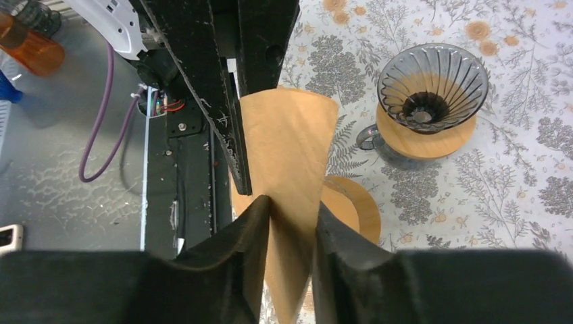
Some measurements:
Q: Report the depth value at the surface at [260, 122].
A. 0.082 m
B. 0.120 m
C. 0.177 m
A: B.
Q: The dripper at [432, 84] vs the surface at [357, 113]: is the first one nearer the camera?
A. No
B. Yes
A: B.
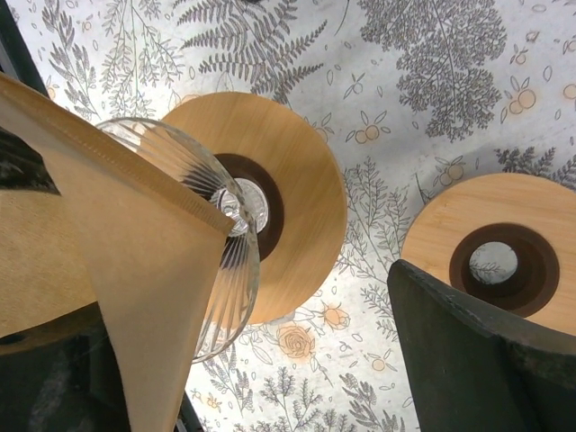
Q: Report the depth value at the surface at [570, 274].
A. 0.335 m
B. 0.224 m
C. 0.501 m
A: B.
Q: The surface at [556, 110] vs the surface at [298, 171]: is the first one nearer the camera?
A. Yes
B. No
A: B.
